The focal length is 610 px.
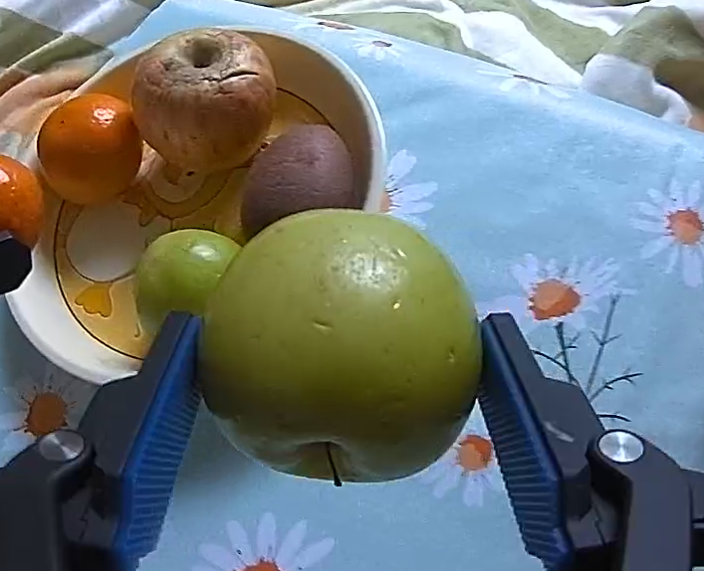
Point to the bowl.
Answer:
[367, 113]

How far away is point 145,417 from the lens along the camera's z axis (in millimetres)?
88

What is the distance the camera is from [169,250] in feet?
0.764

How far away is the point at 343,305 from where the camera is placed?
0.099 meters

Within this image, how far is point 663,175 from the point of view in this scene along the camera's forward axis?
267 millimetres

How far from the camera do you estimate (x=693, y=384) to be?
0.744 feet

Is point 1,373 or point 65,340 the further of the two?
point 1,373

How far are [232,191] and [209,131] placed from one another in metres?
0.046

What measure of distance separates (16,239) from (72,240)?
0.513ft

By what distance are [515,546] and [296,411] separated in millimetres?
161

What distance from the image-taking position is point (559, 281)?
0.257 meters

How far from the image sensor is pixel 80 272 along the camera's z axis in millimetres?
292

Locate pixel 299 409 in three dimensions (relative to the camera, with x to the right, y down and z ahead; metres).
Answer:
(-0.008, 0.021, 0.099)

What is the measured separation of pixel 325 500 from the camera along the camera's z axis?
23.8cm

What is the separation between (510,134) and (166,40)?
0.578ft

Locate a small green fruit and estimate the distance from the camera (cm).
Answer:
(185,273), 22.8 cm

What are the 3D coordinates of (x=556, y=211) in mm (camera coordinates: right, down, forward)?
(95, -32, 271)

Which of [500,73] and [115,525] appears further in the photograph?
[500,73]

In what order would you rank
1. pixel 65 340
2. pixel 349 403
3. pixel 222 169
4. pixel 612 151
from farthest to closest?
pixel 222 169 > pixel 612 151 > pixel 65 340 > pixel 349 403

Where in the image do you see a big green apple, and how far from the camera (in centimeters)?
[343, 342], 9.7 centimeters
